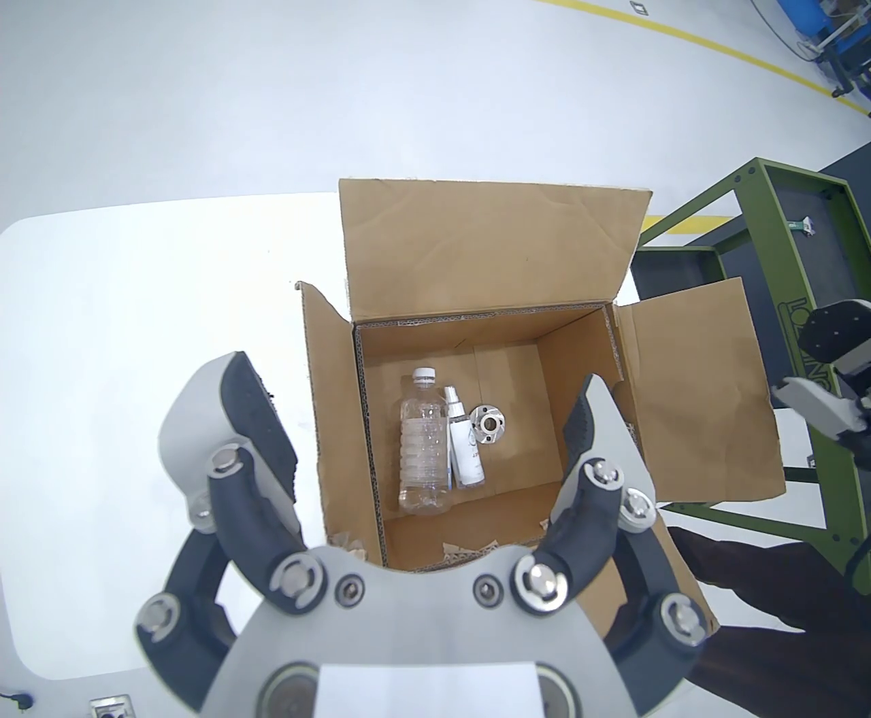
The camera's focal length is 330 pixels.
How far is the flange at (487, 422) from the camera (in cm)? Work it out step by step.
Physical span ~ 5.7 cm
Endpoints: (482, 405), (494, 442)
Span in pixels = sqrt((494 - 482)**2 + (442 - 405)**2) = 39 px
Distance from the camera = focal length * physical span / span in pixels = 330 * 5.7 / 39 = 48.2 cm
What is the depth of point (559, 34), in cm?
163.0
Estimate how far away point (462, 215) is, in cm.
28.2
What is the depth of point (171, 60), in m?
1.098
